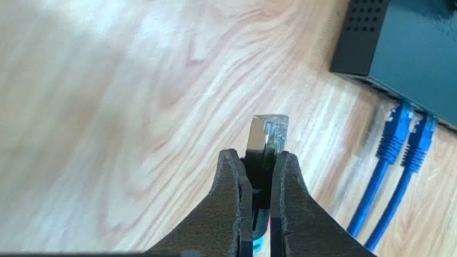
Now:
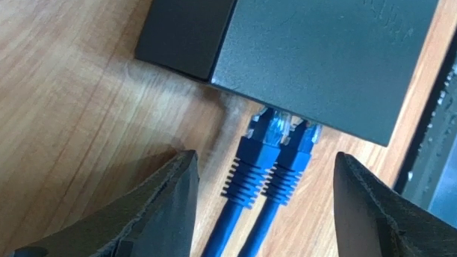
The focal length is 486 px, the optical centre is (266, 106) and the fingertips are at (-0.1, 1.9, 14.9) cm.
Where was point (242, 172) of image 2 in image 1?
[386, 140]
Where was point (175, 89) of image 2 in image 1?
[349, 91]
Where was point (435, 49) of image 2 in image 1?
out of view
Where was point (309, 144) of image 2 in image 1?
[429, 132]
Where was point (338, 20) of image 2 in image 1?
[439, 49]
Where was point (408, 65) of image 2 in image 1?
out of view
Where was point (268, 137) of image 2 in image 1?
[401, 120]
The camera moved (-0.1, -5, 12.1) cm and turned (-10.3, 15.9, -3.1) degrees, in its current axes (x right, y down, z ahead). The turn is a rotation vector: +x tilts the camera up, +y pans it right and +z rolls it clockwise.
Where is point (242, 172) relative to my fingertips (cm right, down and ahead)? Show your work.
In image 1: (386, 140)
Lens distortion: small
Corrected for the turn = (386, 140) rotated by (10.3, -15.9, 3.1) degrees = (249, 55)
Parallax in y = 55 - 172 = -117 px
Pixels from centre = 55 - 106 = -51 px
Depth = (focal length * move down - pixels from centre * move ahead) / parallax = (486 * (-5) - (-51) * 12.1) / (-117) = (-2430 - (-617.1)) / (-117) = -1812.9 / (-117) = 15.5 cm
Right of the camera = (x - centre x) * depth / focal length = (242 - 266) * 15.5 / 486 = -0.8 cm
Down from the camera = (y - centre y) * depth / focal length = (172 - 106) * 15.5 / 486 = 2.1 cm
From the fingertips = (right, down, depth) - fingertips = (-0.8, 2.1, 15.5) - (-0.1, 1.9, 14.9) = (-0.7, 0.2, 0.6) cm
Is that point where the fingertips would close? yes
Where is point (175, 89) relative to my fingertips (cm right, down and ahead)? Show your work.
In image 1: (349, 91)
Lens distortion: small
Corrected for the turn = (349, 91) rotated by (10.3, -15.9, 3.1) degrees = (216, 3)
Parallax in y = 3 - 89 = -86 px
Pixels from centre = 3 - 106 = -103 px
Depth = (focal length * move down - pixels from centre * move ahead) / parallax = (486 * (-5) - (-103) * 12.1) / (-86) = (-2430 - (-1246.3)) / (-86) = -1183.7 / (-86) = 13.8 cm
Right of the camera = (x - centre x) * depth / focal length = (175 - 266) * 13.8 / 486 = -2.6 cm
Down from the camera = (y - centre y) * depth / focal length = (89 - 106) * 13.8 / 486 = -0.5 cm
From the fingertips = (right, down, depth) - fingertips = (-2.6, -0.5, 13.8) - (-0.1, 1.9, 14.9) = (-2.5, -2.4, -1.1) cm
Is that point where the fingertips would close? no
